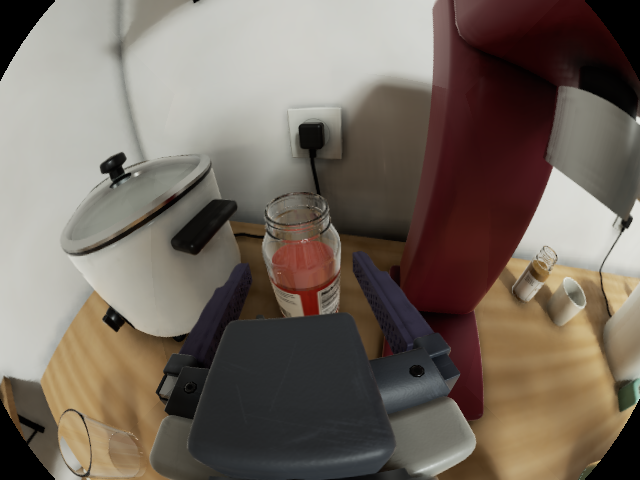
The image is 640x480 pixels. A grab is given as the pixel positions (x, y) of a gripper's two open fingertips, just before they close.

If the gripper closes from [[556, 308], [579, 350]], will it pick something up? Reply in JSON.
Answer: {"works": false, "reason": "finger_hits_object"}

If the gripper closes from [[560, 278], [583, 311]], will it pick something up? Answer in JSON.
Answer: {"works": false, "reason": "slips"}

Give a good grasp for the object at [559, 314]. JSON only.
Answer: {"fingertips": [[552, 284], [576, 321]]}

